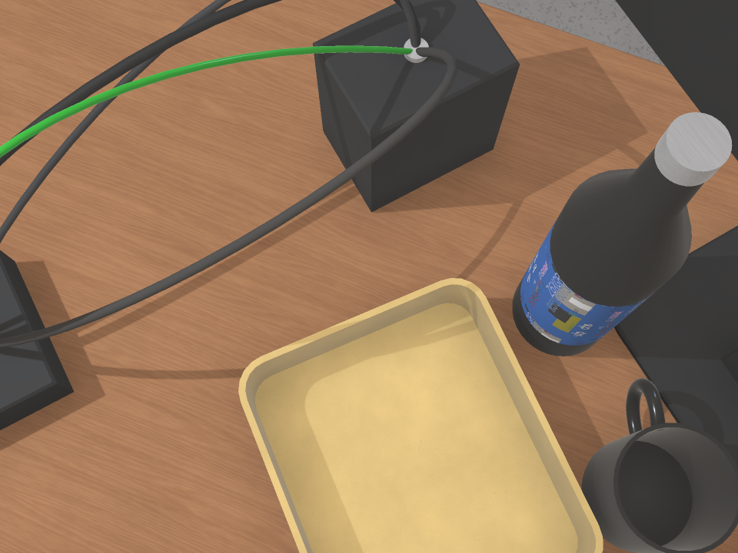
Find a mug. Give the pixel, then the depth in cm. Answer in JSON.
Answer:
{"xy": [662, 484], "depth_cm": 63.3}

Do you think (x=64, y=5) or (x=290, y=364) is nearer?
(x=290, y=364)

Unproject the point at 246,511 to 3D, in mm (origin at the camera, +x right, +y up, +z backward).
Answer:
(-91, -176, -632)

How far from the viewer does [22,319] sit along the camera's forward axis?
2.075 feet

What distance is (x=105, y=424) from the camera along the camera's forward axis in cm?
65.1

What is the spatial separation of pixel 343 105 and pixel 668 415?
0.34m

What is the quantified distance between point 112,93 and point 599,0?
155.4cm

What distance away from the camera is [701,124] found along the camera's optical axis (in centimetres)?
39.1

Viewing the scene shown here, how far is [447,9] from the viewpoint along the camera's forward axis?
1.960 feet

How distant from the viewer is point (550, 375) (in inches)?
26.02

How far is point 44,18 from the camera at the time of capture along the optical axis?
0.76 m

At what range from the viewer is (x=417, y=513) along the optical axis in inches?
24.72

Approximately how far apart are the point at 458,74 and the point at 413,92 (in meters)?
0.03

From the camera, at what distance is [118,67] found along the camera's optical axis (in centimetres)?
50.9

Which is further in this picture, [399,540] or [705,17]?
[399,540]

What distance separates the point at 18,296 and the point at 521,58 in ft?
1.51

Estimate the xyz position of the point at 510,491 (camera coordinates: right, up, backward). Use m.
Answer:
(0.105, -0.161, -0.632)

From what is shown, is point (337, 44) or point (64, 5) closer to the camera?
point (337, 44)
